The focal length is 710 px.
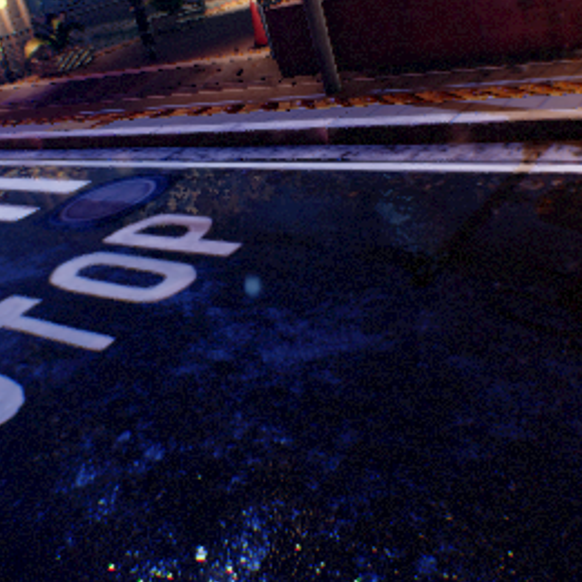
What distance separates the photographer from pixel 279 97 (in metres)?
8.81

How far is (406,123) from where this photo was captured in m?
6.52

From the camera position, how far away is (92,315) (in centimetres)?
515

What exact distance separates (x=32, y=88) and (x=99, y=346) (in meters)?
11.7

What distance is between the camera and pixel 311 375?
3.88m

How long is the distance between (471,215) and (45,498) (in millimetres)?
3191

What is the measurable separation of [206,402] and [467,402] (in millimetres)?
1340

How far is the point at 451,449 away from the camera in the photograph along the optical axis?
319cm

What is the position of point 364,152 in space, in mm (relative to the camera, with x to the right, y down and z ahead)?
(696, -1347, 6702)

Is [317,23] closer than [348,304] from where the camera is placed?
No

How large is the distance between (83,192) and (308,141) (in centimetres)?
266

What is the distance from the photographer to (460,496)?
2.97 meters

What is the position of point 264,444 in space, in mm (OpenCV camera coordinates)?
(-131, 675, 3508)

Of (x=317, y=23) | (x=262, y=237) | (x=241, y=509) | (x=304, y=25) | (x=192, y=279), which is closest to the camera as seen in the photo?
(x=241, y=509)

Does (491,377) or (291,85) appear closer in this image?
(491,377)

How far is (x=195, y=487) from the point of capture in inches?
133

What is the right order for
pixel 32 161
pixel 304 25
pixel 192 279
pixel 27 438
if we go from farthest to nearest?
pixel 32 161 → pixel 304 25 → pixel 192 279 → pixel 27 438

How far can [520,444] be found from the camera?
311cm

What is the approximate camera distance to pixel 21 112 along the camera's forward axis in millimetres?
13213

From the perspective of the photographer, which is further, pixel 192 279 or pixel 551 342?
pixel 192 279

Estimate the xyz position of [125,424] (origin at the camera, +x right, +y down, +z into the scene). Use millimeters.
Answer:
(-872, 662, 3917)

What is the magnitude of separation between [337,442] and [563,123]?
3604mm

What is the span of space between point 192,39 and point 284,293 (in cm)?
1238
